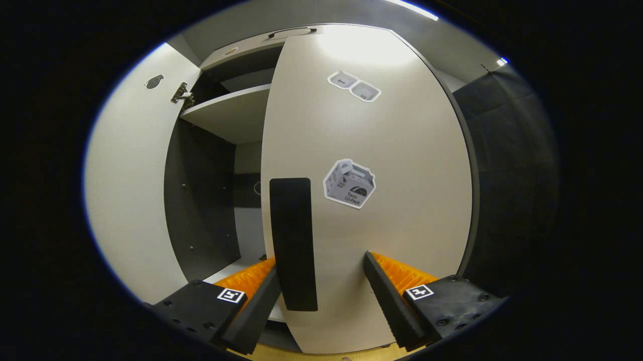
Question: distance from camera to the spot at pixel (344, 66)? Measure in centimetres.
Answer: 15.3

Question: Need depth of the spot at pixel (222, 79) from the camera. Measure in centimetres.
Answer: 29.0

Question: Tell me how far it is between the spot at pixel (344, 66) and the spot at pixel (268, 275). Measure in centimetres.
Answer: 27.1

